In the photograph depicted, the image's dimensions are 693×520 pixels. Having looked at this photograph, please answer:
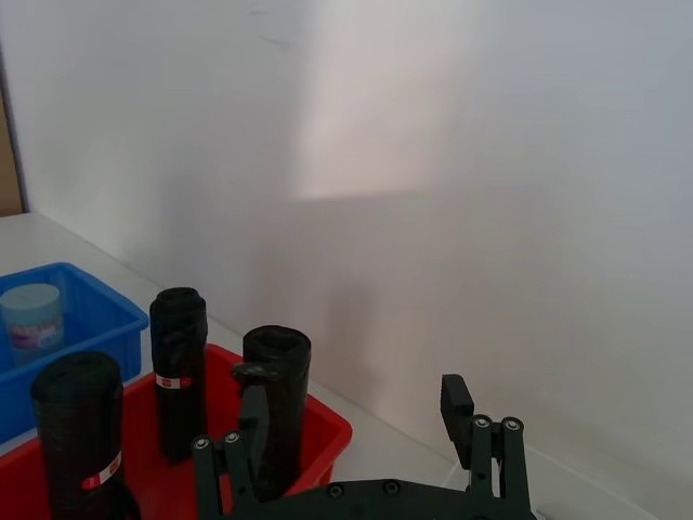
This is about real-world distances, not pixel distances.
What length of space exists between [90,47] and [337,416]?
56.7cm

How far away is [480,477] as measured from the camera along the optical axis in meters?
0.12

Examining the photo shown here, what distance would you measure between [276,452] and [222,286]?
28.9 cm

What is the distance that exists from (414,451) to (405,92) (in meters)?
0.34

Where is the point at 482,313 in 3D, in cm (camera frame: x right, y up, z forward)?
(12.0, -4.6, 37.0)

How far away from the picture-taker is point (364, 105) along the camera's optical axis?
1.234 ft

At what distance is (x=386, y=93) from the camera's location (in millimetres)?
361

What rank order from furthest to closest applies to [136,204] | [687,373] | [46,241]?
[46,241]
[136,204]
[687,373]

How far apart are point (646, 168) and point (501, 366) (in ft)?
0.63

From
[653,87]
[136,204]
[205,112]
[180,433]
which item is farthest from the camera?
[136,204]

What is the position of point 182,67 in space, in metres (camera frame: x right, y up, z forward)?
(-0.185, 0.220, 0.484)

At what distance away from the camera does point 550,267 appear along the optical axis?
32.8 centimetres

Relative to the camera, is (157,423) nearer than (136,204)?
Yes

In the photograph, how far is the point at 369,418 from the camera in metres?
0.47

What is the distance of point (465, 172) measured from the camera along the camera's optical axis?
344mm

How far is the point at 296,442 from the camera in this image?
0.32 meters

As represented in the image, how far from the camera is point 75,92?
60.6cm

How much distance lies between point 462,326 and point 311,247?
0.17 metres

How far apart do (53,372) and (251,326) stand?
313mm

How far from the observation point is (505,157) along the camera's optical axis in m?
0.32

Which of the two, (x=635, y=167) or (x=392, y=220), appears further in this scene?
(x=392, y=220)

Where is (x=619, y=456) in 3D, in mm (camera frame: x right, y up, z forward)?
(221, -157, 338)

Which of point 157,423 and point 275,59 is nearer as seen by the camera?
point 157,423
